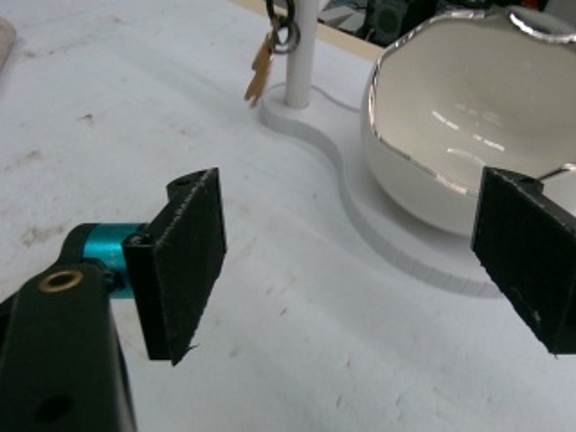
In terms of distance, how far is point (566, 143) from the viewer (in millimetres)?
231

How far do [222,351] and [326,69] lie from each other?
0.29 meters

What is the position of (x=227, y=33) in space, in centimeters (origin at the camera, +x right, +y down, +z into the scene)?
(-6.3, -19.5, 42.1)

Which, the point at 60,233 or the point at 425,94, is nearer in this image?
the point at 60,233

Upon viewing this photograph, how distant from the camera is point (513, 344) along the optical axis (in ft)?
0.64

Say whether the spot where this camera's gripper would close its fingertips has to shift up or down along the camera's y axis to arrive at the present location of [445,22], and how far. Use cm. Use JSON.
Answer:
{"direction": "up", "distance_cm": 12.2}

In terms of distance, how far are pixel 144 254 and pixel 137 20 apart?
438 mm

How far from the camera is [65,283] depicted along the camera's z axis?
74 millimetres

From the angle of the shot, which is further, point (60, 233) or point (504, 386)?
point (60, 233)

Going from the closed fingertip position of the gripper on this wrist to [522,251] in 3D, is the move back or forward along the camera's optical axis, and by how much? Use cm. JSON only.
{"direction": "back", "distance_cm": 2.3}

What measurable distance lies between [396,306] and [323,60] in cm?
27.6

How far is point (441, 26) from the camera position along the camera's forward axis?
22.7cm

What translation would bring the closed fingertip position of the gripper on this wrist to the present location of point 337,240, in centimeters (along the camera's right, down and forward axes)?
(1.3, 0.8, 12.6)

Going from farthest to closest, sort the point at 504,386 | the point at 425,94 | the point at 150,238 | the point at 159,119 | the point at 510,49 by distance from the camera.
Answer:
the point at 159,119, the point at 425,94, the point at 510,49, the point at 504,386, the point at 150,238

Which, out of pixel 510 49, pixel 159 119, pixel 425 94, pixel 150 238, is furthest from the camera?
pixel 159 119

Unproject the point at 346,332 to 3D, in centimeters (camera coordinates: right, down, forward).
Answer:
(3.0, 5.9, 19.7)

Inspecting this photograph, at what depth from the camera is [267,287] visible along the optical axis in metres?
0.21

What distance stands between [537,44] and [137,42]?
353 millimetres

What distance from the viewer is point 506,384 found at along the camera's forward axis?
181 mm

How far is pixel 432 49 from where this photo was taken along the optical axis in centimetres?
23.7

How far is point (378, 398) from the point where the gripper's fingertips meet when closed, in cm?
10.3

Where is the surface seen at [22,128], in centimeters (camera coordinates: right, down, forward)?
(-19.1, -6.3, 29.7)

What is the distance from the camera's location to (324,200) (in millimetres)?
260

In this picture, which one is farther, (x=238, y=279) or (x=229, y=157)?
(x=229, y=157)

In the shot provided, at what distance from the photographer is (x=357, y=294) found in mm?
212

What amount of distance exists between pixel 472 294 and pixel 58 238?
0.777ft

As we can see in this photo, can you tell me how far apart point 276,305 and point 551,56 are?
204 millimetres
